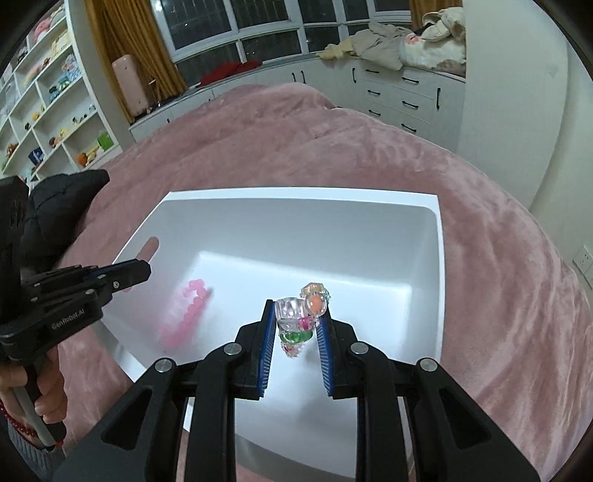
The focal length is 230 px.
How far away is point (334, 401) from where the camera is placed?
15.5 cm

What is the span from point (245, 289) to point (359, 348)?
19.3cm

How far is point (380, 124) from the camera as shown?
42.1 centimetres

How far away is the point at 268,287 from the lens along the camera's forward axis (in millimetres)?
244

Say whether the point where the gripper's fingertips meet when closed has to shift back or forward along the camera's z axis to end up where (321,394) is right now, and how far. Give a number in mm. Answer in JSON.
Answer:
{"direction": "forward", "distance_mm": 32}

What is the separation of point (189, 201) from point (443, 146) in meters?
1.382

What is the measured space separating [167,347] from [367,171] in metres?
0.354

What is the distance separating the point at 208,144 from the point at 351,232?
484mm

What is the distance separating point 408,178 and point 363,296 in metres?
0.182

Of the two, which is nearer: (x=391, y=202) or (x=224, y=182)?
(x=391, y=202)

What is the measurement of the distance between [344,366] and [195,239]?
268 mm

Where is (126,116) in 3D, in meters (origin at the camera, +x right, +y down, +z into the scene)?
(-1.325, -1.014, 1.181)

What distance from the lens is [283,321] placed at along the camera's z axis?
11.4 cm

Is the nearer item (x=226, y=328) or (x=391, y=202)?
(x=391, y=202)

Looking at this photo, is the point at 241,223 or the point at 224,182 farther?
the point at 224,182

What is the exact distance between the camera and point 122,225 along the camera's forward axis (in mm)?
383

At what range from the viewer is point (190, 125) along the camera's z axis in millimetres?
537

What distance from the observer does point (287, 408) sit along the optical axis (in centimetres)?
15.9

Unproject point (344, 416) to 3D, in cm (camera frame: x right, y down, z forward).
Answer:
(3.8, 13.7, 14.4)

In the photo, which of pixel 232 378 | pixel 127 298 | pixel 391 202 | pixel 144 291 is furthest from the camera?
pixel 144 291

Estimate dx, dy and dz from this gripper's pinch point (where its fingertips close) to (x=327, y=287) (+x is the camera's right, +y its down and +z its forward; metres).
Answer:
(0.030, 0.004, 0.096)

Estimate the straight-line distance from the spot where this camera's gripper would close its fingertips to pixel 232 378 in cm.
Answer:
6.9

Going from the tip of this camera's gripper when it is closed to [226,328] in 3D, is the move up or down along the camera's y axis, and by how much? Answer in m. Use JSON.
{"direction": "down", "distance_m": 0.051}

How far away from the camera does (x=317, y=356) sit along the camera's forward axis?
0.606ft

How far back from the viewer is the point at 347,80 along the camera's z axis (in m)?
1.460

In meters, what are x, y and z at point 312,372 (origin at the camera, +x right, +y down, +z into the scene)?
(0.013, 0.109, 0.176)

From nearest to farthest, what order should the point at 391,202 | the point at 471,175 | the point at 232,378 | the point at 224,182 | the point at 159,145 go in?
the point at 232,378 → the point at 391,202 → the point at 471,175 → the point at 224,182 → the point at 159,145
